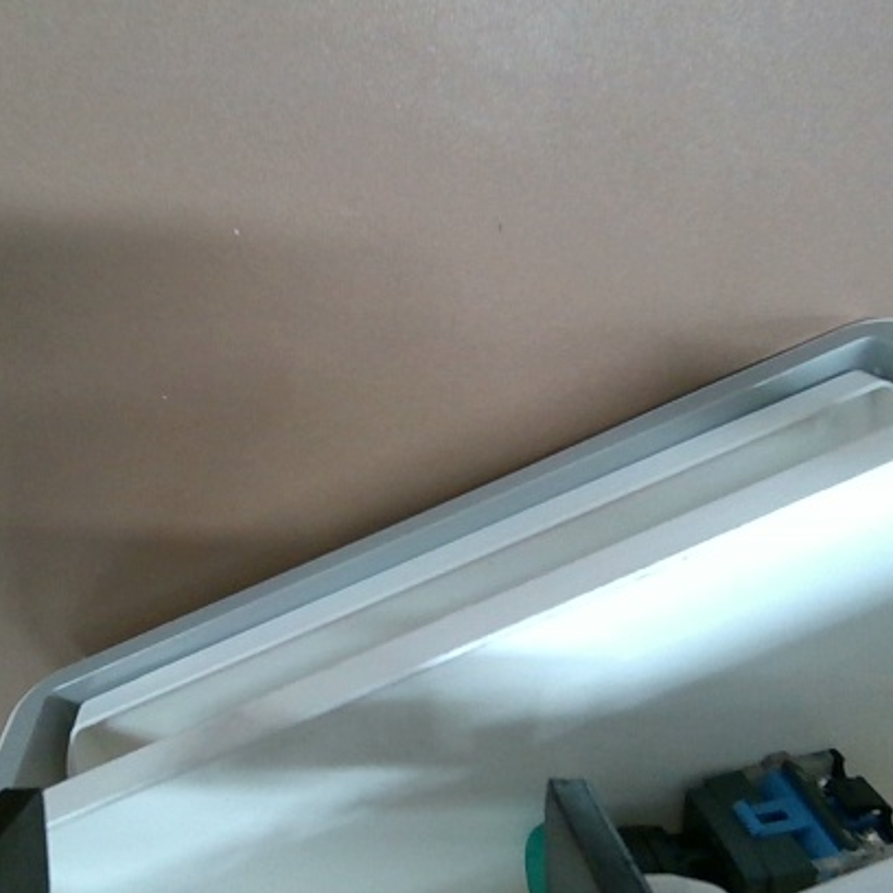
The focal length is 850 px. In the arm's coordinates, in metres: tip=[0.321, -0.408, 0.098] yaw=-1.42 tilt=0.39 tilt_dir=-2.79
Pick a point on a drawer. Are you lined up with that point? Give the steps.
Drawer: pixel (524, 627)
Spot straight below the gripper: (299, 751)
Gap right in the image: about 0.046 m
Gap up in the image: about 0.027 m
Image right, in the arm's axes = (cos(yaw), sin(yaw)) = (cos(-1.42), sin(-1.42)) = (0.150, -0.989)
Image up, in the arm's axes = (-sin(yaw), cos(yaw)) = (0.989, 0.150)
Move = gap right * image right + gap up * image up = 0.046 * (0.150, -0.989) + 0.027 * (0.989, 0.150) = (0.034, -0.041) m
Target = tip + move = (0.321, -0.408) + (0.034, -0.041) = (0.355, -0.449) m
Length of the move = sqrt(0.034^2 + (-0.041)^2) = 0.053 m
Lined up (within 0.02 m)? 0.053 >= 0.02, so no
